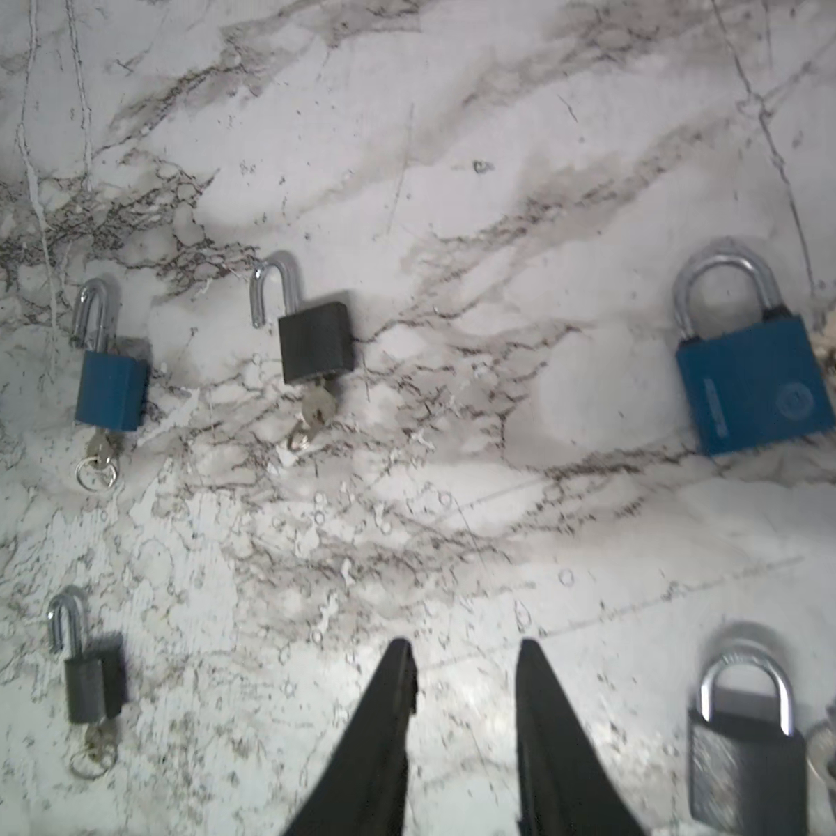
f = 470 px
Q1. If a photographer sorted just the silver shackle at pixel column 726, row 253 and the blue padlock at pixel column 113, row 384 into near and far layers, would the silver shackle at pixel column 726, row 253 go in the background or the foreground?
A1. The foreground

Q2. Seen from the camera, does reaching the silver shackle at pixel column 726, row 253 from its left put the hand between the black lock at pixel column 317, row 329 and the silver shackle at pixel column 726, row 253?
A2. Yes

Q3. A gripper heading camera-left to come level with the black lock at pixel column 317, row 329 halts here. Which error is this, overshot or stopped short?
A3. Stopped short

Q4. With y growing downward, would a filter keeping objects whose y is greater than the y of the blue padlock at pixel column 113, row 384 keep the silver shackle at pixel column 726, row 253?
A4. No

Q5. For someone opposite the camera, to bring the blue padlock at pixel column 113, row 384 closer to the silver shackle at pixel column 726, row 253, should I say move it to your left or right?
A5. Left

